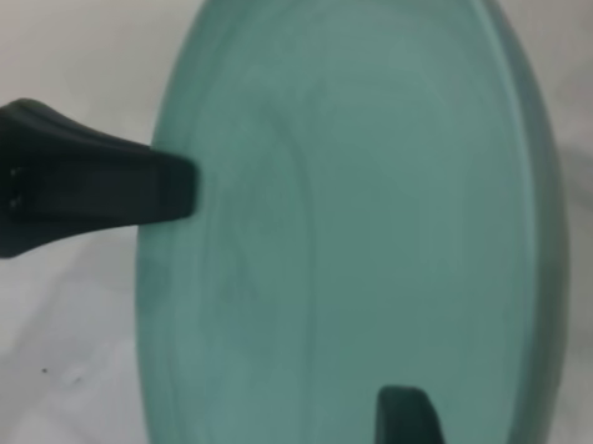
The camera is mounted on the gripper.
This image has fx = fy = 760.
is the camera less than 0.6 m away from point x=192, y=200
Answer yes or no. Yes
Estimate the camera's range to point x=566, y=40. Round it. Approximately 0.37 m
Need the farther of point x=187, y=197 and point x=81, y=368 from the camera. Point x=81, y=368
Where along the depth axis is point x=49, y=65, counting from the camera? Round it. Approximately 0.63 m
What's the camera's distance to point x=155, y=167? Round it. Approximately 0.30 m
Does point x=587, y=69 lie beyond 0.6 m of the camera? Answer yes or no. No
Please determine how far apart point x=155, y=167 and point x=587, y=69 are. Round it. Approximately 0.20 m
